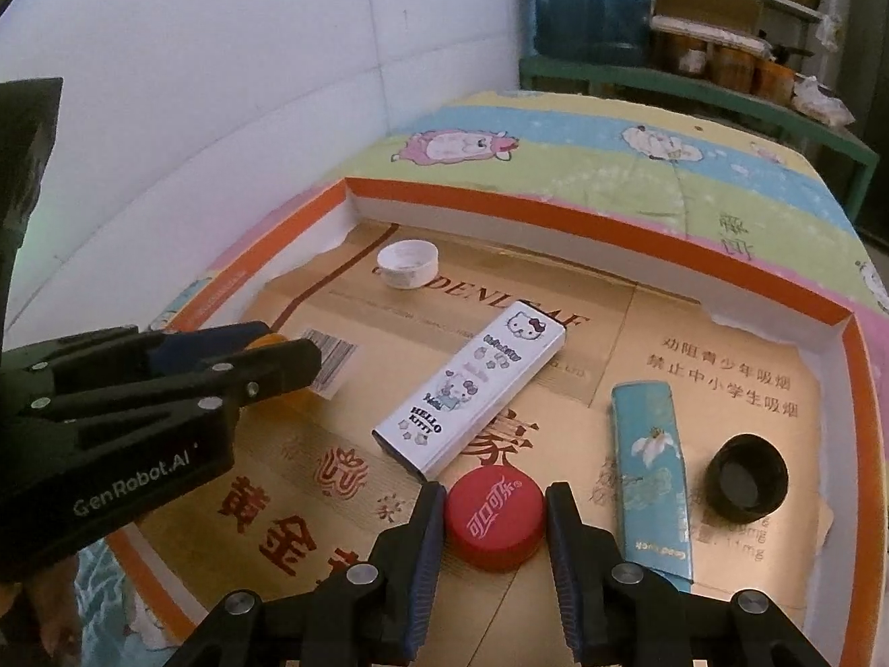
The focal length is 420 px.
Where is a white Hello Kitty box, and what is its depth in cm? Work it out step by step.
Pixel: (452, 407)
Edges: (448, 362), (498, 412)
Size in pixels = √((498 − 448)² + (412 − 362)²) = 71 px
Real size ≈ 2.5 cm
Depth = focal length × real size ÷ size in pixels = 420 × 2.5 ÷ 71 = 14.8 cm
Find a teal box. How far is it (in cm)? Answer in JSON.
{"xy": [654, 504], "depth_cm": 11.6}
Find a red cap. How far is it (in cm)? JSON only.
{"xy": [493, 507], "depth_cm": 11.5}
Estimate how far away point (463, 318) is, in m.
0.183
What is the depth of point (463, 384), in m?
0.143
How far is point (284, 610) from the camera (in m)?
0.069
